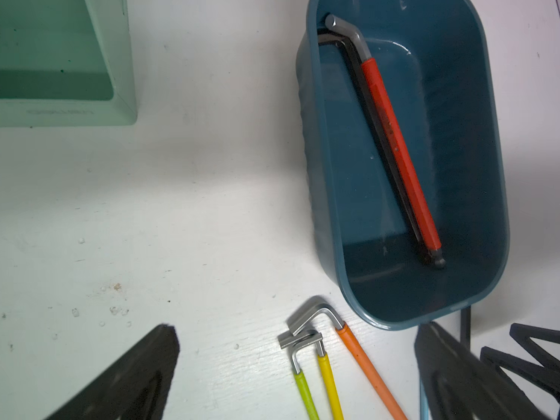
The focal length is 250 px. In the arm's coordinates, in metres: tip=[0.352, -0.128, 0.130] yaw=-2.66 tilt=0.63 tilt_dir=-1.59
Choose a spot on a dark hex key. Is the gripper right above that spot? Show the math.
Dark hex key: pixel (376, 125)
Where the gripper would land: (250, 267)
Gap right in the picture: about 0.117 m
Gap up in the picture: about 0.120 m
Picture right, in the arm's axes = (cos(yaw), sin(yaw)) = (cos(-2.66), sin(-2.66)) = (-0.886, -0.463)
Picture up, in the arm's axes = (-sin(yaw), cos(yaw)) = (0.463, -0.886)
Move = gap right * picture right + gap up * picture up = 0.117 * (-0.886, -0.463) + 0.120 * (0.463, -0.886) = (-0.048, -0.160) m
New position = tip + move = (0.352, -0.128) + (-0.048, -0.160) = (0.304, -0.288) m
Length of the move = sqrt((-0.048)^2 + (-0.160)^2) = 0.167 m
Lined up (within 0.02 m)? 0.167 >= 0.02, so no
